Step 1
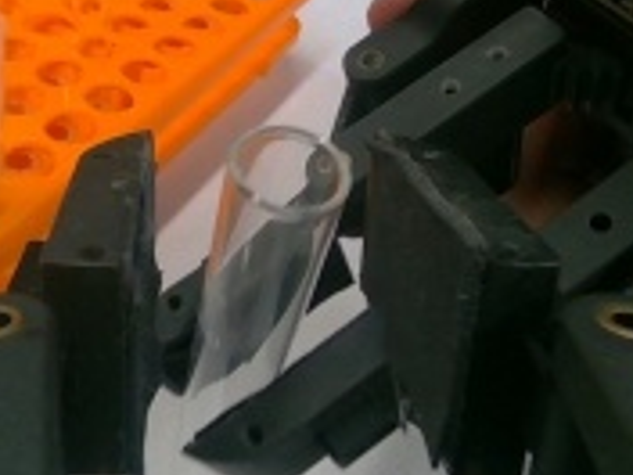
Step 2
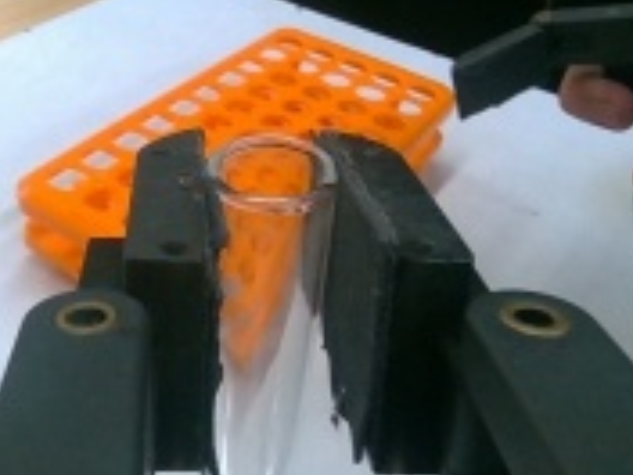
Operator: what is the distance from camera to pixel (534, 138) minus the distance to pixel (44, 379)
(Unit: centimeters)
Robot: 47.6 centimeters.
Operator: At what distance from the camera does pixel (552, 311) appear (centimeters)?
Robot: 8.0 centimeters.
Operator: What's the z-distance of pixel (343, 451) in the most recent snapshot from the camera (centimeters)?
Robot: 31.7 centimeters.
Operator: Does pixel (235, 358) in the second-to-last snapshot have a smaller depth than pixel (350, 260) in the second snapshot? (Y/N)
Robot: N.
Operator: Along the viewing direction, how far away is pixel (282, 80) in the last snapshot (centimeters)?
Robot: 45.5 centimeters.
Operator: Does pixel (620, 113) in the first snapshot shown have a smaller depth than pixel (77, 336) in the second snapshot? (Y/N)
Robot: N.
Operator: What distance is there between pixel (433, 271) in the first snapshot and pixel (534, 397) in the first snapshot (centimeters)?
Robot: 1.6 centimeters.
